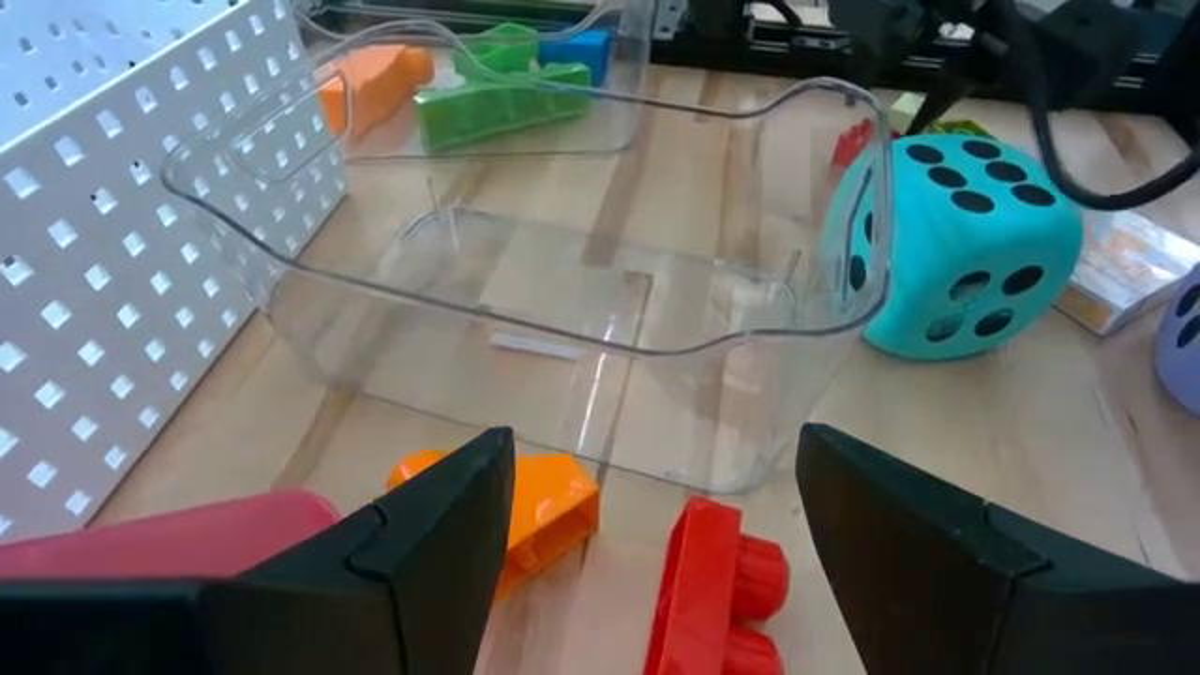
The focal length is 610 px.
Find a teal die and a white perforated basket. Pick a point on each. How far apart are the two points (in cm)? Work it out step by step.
Teal die: at (985, 222), depth ≈ 24.4 cm
White perforated basket: at (102, 227), depth ≈ 22.3 cm
Offset in the image plane ≈ 34.1 cm
Depth offset = 24.4 − 22.3 = 2.1 cm
Total distance = √(offset in the image plane² + depth offset²) = √(34.1² + 2.1²) = 34.2 cm
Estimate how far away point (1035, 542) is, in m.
0.063
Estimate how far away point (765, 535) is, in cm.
23.5
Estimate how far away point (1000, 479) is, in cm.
25.2
